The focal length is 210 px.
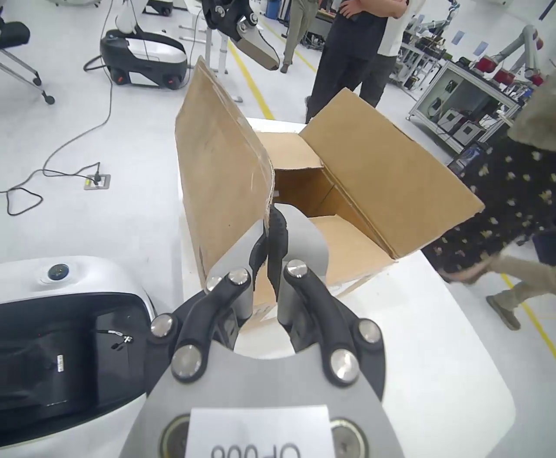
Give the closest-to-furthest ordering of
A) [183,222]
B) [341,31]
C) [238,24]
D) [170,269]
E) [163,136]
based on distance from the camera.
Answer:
1. [238,24]
2. [183,222]
3. [170,269]
4. [341,31]
5. [163,136]

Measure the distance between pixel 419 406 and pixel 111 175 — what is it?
1.549 meters

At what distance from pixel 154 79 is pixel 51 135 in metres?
0.934

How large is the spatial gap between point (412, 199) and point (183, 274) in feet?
1.242

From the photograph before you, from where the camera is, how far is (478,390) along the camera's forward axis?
0.356 meters

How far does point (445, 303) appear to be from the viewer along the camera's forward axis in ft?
1.511

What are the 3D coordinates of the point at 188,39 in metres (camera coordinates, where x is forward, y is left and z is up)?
(2.713, 1.104, 2.531)

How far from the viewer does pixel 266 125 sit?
0.737 meters

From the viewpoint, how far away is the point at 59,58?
1.738 meters

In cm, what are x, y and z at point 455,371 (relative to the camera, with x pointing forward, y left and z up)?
(37.0, -36.3, -29.0)

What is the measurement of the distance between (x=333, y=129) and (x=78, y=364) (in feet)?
2.721

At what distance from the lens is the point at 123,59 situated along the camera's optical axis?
1.538m

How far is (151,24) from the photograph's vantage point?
2.755m

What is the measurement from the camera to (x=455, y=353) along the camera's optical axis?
1.288 ft

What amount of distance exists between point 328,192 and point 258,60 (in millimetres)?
225

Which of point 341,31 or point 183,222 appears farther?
point 341,31

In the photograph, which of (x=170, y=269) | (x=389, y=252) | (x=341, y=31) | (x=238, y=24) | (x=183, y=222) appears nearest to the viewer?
(x=238, y=24)

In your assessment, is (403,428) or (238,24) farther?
(403,428)

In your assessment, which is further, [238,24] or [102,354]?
[102,354]

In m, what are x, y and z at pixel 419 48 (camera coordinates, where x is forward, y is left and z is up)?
(3.714, -2.956, 3.430)

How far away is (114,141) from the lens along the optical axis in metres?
1.327

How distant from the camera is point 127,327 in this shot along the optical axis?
59.1cm

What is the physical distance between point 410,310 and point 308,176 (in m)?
0.359
